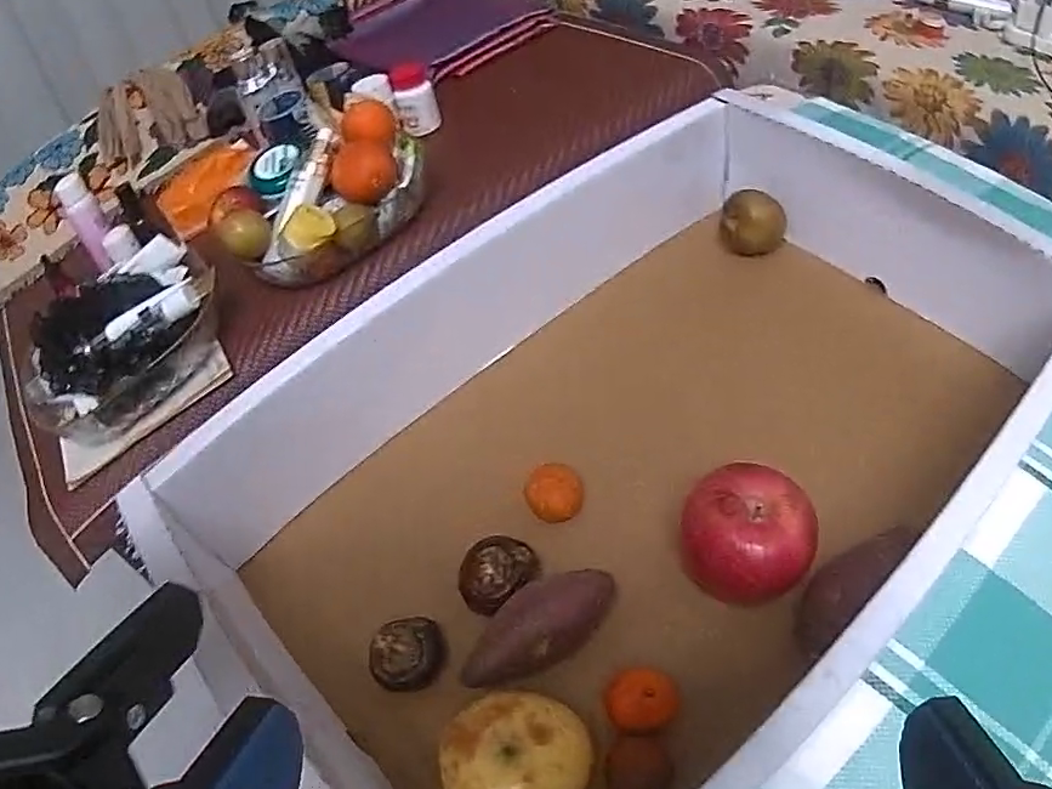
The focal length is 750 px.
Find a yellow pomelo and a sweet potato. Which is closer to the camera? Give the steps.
Yellow pomelo: at (516, 760), depth ≈ 30.0 cm
Sweet potato: at (539, 625), depth ≈ 35.2 cm
Depths: 30.0 < 35.2
Closer: yellow pomelo
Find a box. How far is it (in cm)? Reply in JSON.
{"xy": [453, 336], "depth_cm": 44.9}
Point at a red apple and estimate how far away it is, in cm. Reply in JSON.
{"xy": [749, 533], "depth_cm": 34.1}
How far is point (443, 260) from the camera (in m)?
0.410
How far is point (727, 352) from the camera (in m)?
0.478
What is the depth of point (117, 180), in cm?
92.9
